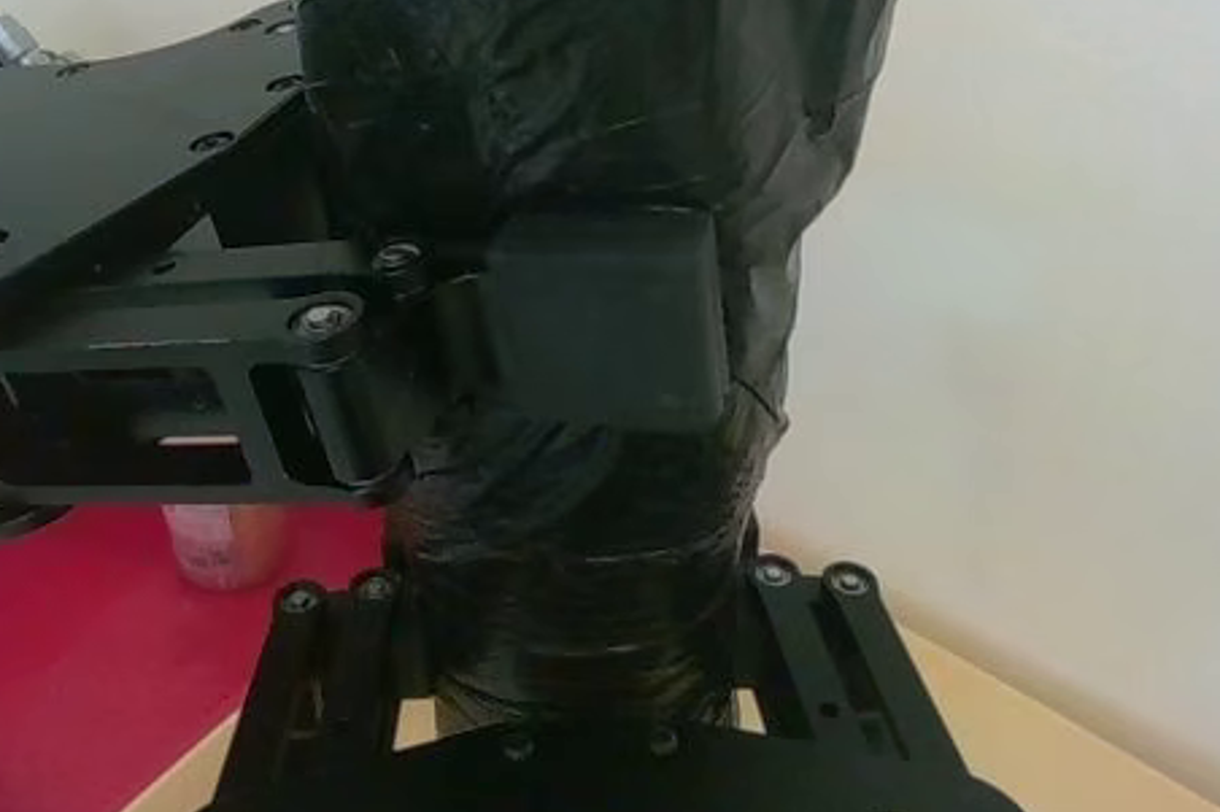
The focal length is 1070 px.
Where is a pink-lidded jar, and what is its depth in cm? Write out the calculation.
Position in the image: (230, 548)
Edge pixels: (174, 547), (284, 547)
Size in the image = 284 − 174 = 110 px
Physical size ≈ 4.2 cm
Distance = focal length × physical size / size in the image = 1070 × 4.2 / 110 = 40.9 cm
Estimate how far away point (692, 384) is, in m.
0.100
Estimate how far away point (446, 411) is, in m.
0.109
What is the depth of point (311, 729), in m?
0.124
